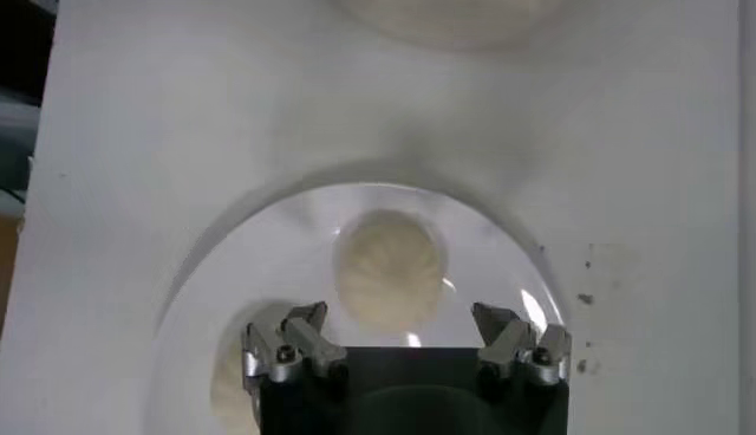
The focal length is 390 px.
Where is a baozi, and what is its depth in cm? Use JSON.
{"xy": [390, 271], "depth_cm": 30.7}
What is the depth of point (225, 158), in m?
0.30
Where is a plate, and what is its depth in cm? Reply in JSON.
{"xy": [272, 255], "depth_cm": 29.1}
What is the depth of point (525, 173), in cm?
33.3
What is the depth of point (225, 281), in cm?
28.3
